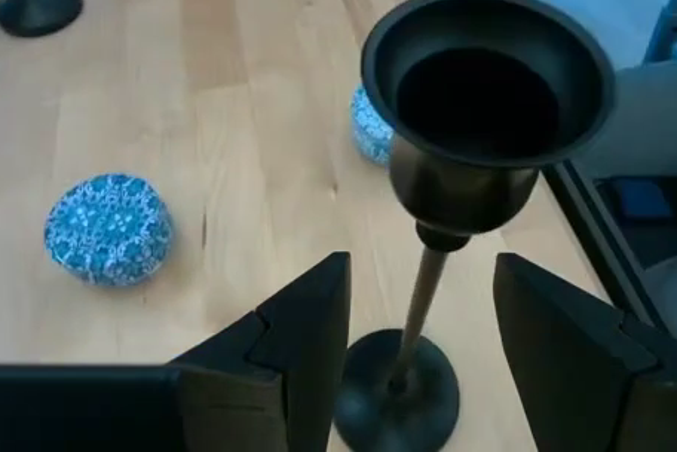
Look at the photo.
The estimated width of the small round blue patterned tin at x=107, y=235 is 6.9 cm.
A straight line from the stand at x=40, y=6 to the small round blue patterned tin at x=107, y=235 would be 26.8 cm long.
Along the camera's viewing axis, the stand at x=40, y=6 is 40.6 cm out.
